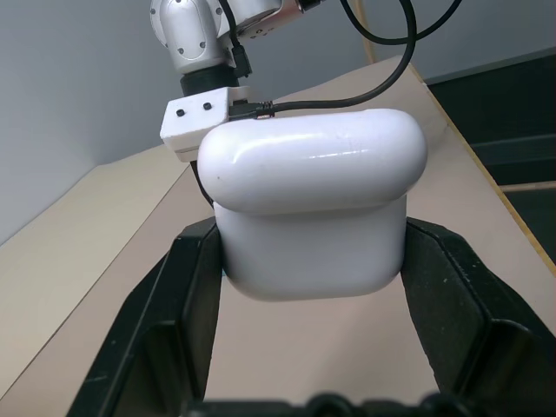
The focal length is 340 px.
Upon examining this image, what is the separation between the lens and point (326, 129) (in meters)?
0.072

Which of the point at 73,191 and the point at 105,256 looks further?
the point at 73,191

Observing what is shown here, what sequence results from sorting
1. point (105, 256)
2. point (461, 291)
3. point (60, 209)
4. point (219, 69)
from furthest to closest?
point (60, 209)
point (105, 256)
point (219, 69)
point (461, 291)

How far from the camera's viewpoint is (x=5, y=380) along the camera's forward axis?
11.17 inches

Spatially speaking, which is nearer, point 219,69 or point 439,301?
point 439,301

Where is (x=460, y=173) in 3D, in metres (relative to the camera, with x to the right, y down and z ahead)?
(0.145, -0.030, 0.271)

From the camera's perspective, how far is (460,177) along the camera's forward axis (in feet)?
0.878

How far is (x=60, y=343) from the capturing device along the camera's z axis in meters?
0.297

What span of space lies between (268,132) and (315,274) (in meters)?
0.039

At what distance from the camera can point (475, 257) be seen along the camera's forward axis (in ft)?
0.232

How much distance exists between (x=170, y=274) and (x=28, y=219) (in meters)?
0.787

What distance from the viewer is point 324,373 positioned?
0.173m

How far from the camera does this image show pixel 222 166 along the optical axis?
0.232 feet

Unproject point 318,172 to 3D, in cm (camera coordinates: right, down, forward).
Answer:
(0.8, -0.8, 7.0)

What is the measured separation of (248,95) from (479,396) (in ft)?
0.870

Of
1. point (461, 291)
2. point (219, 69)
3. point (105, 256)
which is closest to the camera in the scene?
point (461, 291)

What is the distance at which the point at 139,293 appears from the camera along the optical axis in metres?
0.066

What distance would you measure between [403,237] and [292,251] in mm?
30

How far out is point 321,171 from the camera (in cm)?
7.0

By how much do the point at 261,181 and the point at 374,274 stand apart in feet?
0.130

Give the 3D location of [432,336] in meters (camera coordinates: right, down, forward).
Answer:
(0.034, 0.028, 0.076)

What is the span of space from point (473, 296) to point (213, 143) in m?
0.059

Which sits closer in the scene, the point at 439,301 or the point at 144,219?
the point at 439,301
